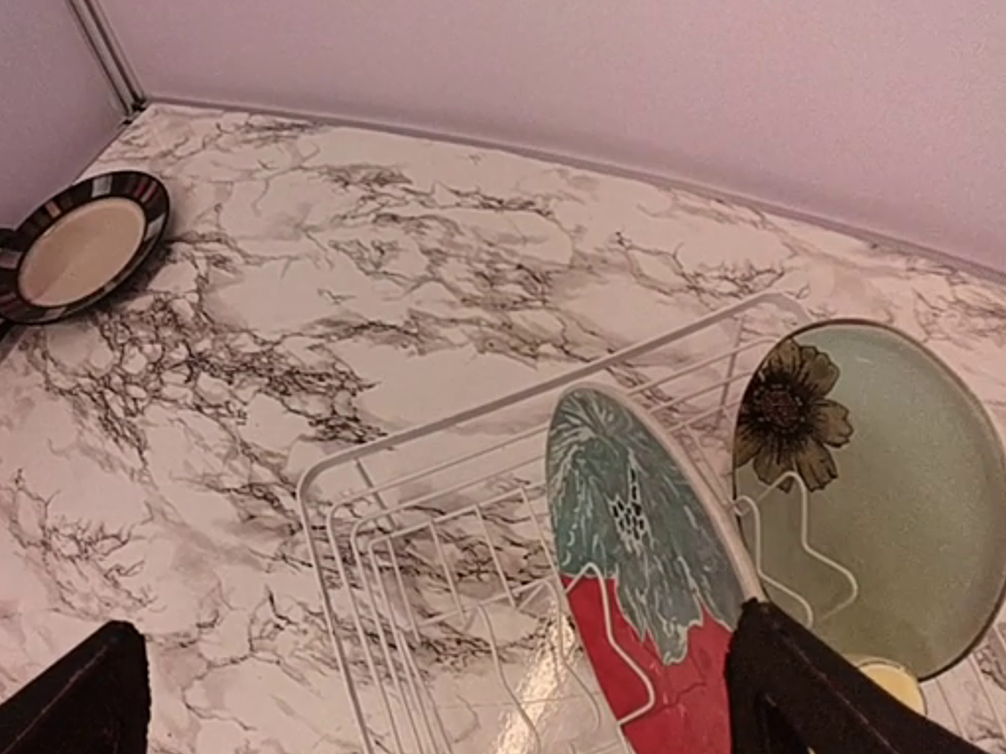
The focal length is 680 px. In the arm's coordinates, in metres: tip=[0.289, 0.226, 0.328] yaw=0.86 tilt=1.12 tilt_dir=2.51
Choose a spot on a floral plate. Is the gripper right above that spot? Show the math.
Floral plate: pixel (851, 406)
Spot straight below the gripper: (513, 744)
Error right in the picture ≈ 0.192 m
Error up in the picture ≈ 0.134 m
Picture right, in the arm's axes = (cos(yaw), sin(yaw)) = (cos(0.86), sin(0.86)) = (0.652, 0.758)
Picture up, in the arm's axes = (-sin(yaw), cos(yaw)) = (-0.758, 0.652)
Move = error right · picture right + error up · picture up = 0.192 · (0.652, 0.758) + 0.134 · (-0.758, 0.652) = (0.024, 0.233) m
Target = tip + move = (0.289, 0.226) + (0.024, 0.233) = (0.313, 0.459) m
Length of the move = √(0.024² + 0.233²) = 0.234 m
Lined up (within 0.02 m)? 0.234 ≥ 0.02, so no
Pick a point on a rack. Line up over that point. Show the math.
Rack: pixel (463, 662)
Spot straight below the gripper: (513, 744)
Error right in the picture ≈ -0.028 m
Error up in the picture ≈ 0.054 m
Picture right, in the arm's axes = (cos(yaw), sin(yaw)) = (cos(0.86), sin(0.86)) = (0.652, 0.758)
Picture up, in the arm's axes = (-sin(yaw), cos(yaw)) = (-0.758, 0.652)
Move = error right · picture right + error up · picture up = -0.028 · (0.652, 0.758) + 0.054 · (-0.758, 0.652) = (-0.059, 0.014) m
Target = tip + move = (0.289, 0.226) + (-0.059, 0.014) = (0.230, 0.240) m
Length of the move = √((-0.059)² + 0.014²) = 0.061 m
Lined up before moving (within 0.02 m)? 0.061 ≥ 0.02, so no
